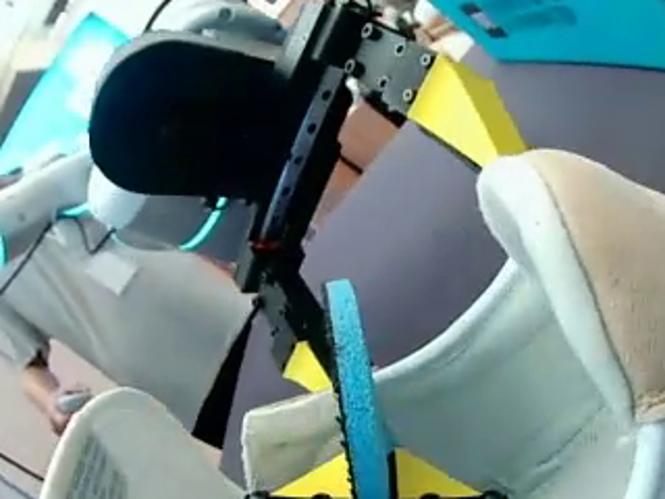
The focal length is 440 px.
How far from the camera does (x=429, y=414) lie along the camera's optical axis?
0.390 ft

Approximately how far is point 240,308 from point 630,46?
89.0cm

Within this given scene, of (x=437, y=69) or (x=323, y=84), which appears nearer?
(x=437, y=69)

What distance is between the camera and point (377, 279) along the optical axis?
44.3 centimetres

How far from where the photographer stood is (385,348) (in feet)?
1.107

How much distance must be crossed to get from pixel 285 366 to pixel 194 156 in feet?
0.310

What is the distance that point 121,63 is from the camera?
5.52 inches

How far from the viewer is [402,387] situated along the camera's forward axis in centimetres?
11.7

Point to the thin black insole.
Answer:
[356,381]

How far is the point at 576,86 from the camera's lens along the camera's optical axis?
304mm

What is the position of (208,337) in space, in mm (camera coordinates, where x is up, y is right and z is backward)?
(-181, -263, -886)

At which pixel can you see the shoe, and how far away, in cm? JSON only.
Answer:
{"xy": [661, 321], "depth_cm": 5.0}

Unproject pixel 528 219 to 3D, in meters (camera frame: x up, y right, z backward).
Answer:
(0.005, 0.031, -0.065)

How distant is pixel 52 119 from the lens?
4.154ft

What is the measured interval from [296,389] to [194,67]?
1.255 feet

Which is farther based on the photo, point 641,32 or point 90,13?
point 90,13

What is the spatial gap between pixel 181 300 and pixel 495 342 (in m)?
0.863

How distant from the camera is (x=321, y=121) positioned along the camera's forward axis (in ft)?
0.562

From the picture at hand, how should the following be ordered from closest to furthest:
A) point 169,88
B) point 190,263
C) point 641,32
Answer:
1. point 169,88
2. point 641,32
3. point 190,263
